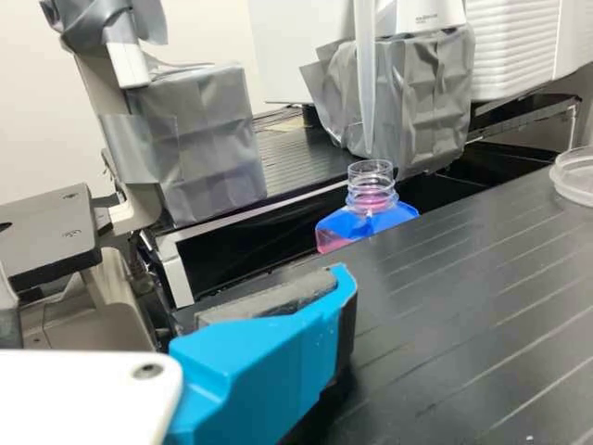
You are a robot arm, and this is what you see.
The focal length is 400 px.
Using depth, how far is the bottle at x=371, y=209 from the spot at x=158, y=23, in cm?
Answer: 18.6 centimetres
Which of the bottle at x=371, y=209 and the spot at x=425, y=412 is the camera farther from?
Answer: The bottle at x=371, y=209
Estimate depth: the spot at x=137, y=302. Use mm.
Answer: 377 millimetres
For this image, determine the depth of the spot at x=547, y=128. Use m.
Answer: 0.620 metres
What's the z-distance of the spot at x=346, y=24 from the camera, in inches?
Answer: 19.1 inches
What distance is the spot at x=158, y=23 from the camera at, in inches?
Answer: 10.0 inches
